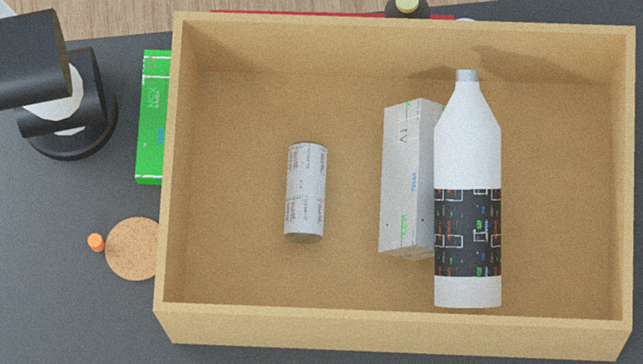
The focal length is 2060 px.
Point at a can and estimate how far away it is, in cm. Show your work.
Position in the image: (305, 192)
Edges: (302, 243), (308, 141)
Apparent span = √((308 − 302)² + (243 − 141)²) = 102 px
True span ≈ 14.0 cm
Distance = focal length × true span ÷ apparent span = 2060 × 14.0 ÷ 102 = 282.7 cm
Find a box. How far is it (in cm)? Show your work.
Position in the image: (409, 180)
Edges: (403, 258), (416, 99)
Apparent span = √((416 − 403)² + (258 − 99)²) = 160 px
True span ≈ 21.5 cm
Distance = focal length × true span ÷ apparent span = 2060 × 21.5 ÷ 160 = 276.8 cm
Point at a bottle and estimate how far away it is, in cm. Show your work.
Position in the image: (467, 200)
Edges: (467, 70), (467, 307)
Apparent span = 307 − 70 = 237 px
True span ≈ 31.1 cm
Distance = focal length × true span ÷ apparent span = 2060 × 31.1 ÷ 237 = 270.3 cm
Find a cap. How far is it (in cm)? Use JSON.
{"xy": [96, 242], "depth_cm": 282.3}
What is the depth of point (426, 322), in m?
2.58
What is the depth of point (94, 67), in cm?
278.1
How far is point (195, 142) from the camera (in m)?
2.88
